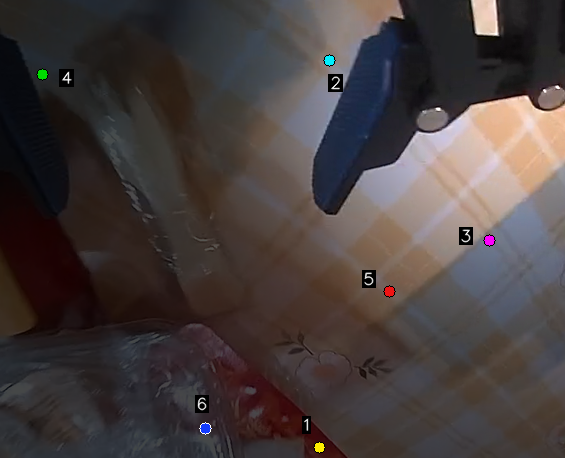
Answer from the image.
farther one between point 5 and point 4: point 5
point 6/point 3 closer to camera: point 6
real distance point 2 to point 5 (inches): 4.3
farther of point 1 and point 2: point 1
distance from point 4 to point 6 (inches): 6.1
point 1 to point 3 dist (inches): 5.0
